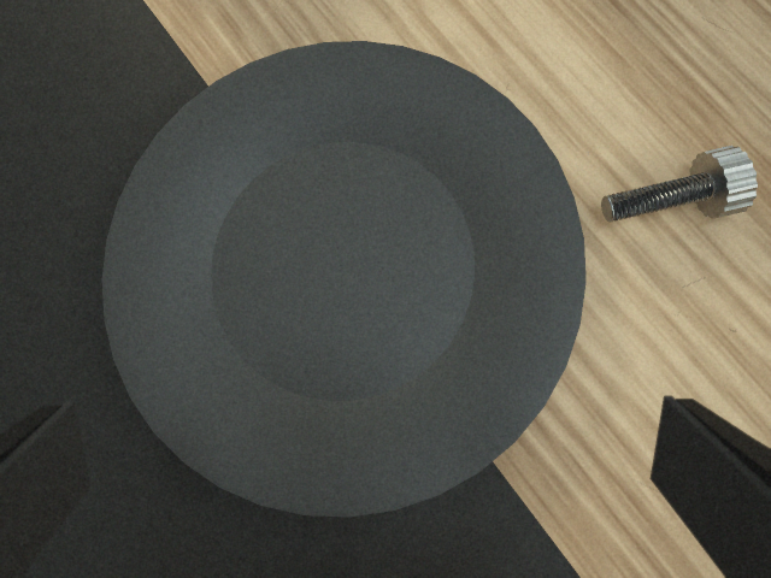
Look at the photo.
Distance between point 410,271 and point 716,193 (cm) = 13.2
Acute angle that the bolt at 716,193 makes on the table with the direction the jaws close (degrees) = 12
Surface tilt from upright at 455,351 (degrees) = 69
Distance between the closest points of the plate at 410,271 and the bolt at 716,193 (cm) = 1.2
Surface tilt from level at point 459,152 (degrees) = 19
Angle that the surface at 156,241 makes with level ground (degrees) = 12
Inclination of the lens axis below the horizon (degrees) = 78
